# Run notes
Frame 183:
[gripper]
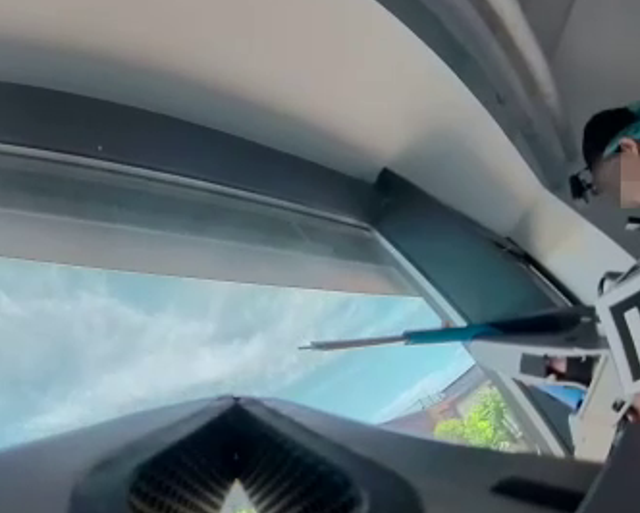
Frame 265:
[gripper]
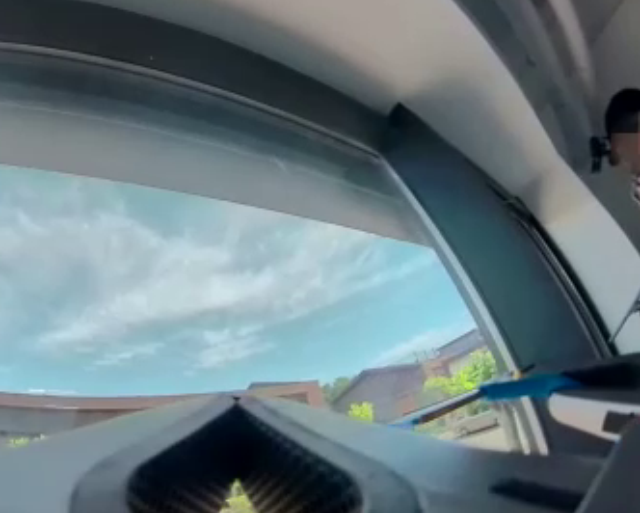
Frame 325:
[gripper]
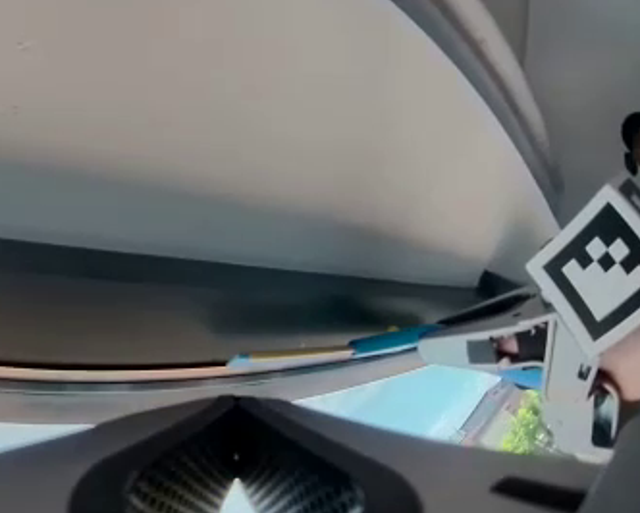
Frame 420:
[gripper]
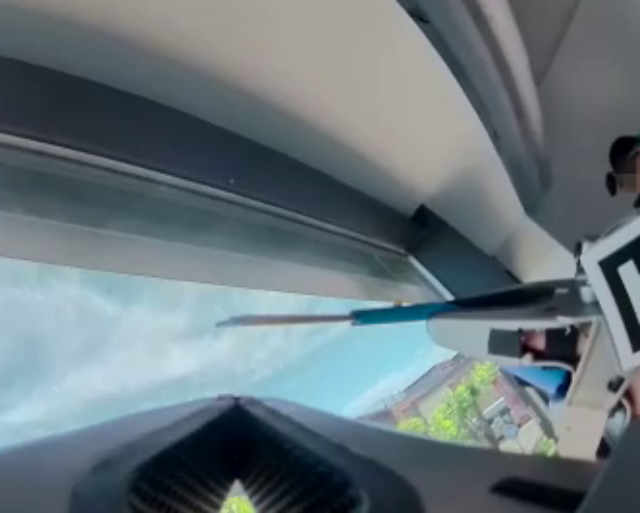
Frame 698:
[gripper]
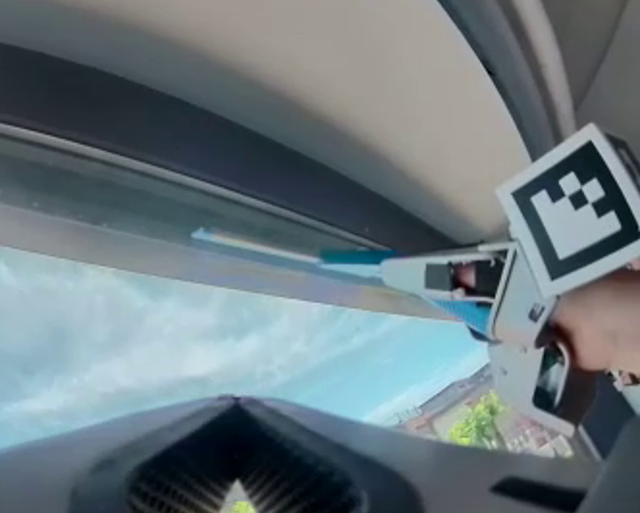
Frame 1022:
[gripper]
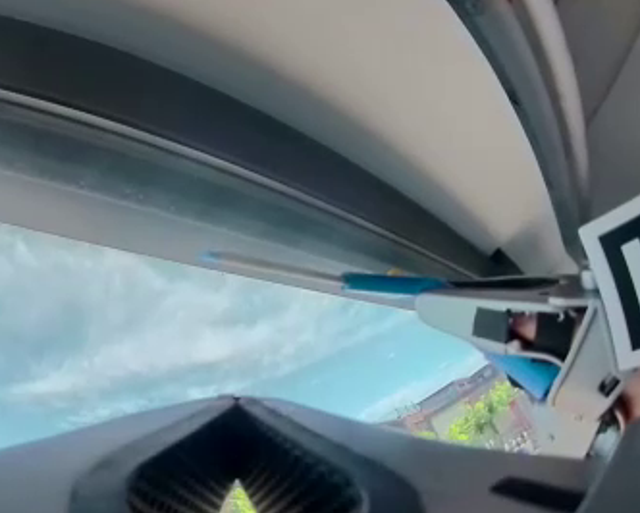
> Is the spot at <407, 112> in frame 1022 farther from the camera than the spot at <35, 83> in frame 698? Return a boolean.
true
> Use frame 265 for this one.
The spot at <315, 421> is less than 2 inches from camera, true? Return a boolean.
false
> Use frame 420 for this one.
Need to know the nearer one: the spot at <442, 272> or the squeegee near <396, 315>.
the squeegee near <396, 315>
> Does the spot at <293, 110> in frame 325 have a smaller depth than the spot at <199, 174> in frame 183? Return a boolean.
true
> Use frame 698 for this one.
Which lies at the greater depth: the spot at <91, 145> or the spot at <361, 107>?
the spot at <361, 107>
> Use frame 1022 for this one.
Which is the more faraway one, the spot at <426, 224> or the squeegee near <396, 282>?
the spot at <426, 224>
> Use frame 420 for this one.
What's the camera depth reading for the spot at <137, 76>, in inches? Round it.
10 inches
